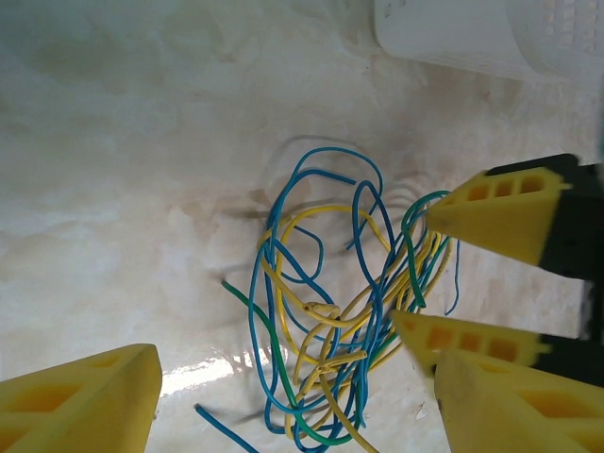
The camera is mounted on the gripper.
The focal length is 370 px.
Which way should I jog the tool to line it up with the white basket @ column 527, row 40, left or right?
right

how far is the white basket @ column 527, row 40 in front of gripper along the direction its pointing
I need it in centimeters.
Looks like 8.5 cm.

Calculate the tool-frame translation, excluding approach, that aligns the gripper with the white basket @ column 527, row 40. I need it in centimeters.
Move 8.5 cm right and 7.5 cm up.

